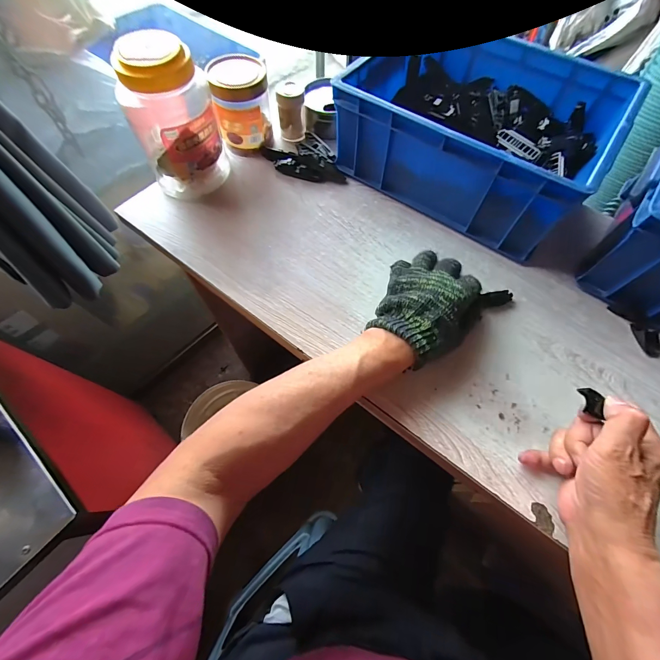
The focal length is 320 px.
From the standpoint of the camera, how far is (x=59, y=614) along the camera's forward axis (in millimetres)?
165

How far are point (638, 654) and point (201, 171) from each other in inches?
25.57

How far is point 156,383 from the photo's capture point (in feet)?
3.32

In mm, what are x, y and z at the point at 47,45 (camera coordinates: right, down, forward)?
(-581, -585, 654)

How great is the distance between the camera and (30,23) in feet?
2.00

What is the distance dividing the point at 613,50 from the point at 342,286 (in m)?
1.57

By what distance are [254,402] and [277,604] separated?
0.962 ft

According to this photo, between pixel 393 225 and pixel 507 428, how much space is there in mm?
308

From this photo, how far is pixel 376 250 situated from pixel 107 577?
41.9 cm

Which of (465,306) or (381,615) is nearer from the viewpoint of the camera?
(465,306)

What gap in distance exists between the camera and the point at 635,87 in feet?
1.38

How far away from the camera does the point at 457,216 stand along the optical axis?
45.5 centimetres

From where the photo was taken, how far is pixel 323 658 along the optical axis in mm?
322

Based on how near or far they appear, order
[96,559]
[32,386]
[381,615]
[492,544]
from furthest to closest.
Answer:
1. [492,544]
2. [32,386]
3. [381,615]
4. [96,559]

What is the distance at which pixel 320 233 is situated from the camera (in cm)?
46.4

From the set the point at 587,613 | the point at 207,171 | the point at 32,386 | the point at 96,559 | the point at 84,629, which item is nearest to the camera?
the point at 84,629

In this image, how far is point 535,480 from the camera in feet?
1.06

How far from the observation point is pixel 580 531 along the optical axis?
26.2 cm

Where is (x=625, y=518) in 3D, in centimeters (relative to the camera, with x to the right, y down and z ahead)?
(22.2, 14.1, 23.9)

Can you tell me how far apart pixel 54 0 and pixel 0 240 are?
612 millimetres

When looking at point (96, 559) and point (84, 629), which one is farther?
point (96, 559)

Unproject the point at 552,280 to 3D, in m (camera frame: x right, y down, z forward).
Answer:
(0.304, -0.068, 0.436)

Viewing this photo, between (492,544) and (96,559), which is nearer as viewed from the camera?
(96,559)
